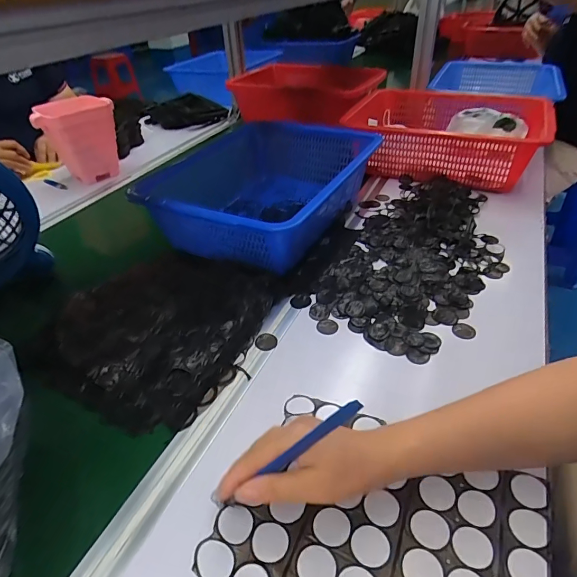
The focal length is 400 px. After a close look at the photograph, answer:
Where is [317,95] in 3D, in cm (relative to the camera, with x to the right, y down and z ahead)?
(7.3, -47.8, 100.4)

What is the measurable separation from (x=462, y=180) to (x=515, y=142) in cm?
11.3

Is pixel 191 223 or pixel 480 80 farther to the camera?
pixel 480 80

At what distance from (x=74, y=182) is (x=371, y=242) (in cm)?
67.3

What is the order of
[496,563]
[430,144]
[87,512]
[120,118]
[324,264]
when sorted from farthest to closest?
1. [120,118]
2. [430,144]
3. [324,264]
4. [87,512]
5. [496,563]

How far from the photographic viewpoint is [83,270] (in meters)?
1.002

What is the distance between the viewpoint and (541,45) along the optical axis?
144.3 centimetres

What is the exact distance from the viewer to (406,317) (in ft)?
1.752

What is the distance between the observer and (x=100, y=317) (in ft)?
1.802

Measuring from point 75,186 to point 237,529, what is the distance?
0.825 m

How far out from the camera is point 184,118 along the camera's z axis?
44.02 inches

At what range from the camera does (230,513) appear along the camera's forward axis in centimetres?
35.0

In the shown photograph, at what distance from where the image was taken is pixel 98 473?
15.85 inches

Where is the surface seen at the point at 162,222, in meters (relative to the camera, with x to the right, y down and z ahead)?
(-0.193, -0.101, 0.618)

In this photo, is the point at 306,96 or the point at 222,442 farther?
the point at 306,96

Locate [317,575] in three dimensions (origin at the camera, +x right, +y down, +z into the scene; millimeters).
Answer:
(22, 224, 315)

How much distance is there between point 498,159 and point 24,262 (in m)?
0.812

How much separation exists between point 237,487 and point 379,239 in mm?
474

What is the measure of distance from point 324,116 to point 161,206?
2.175 feet

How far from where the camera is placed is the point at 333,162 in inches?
31.89

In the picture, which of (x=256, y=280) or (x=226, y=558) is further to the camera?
(x=256, y=280)

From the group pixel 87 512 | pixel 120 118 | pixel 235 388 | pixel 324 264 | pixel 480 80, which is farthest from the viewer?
pixel 480 80

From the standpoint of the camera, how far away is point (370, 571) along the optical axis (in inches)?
12.45
